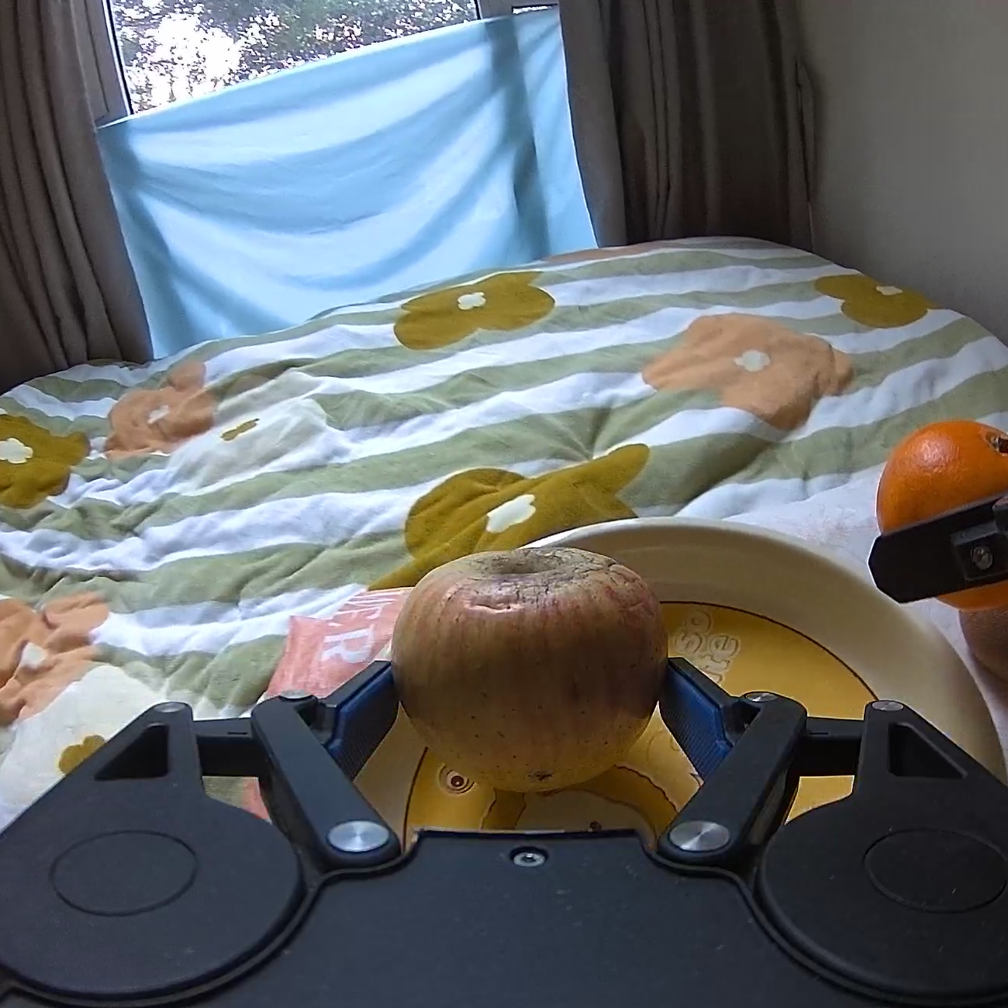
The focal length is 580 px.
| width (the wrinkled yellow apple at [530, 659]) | 2.5 inches |
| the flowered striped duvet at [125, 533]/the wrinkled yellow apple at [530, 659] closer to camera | the wrinkled yellow apple |
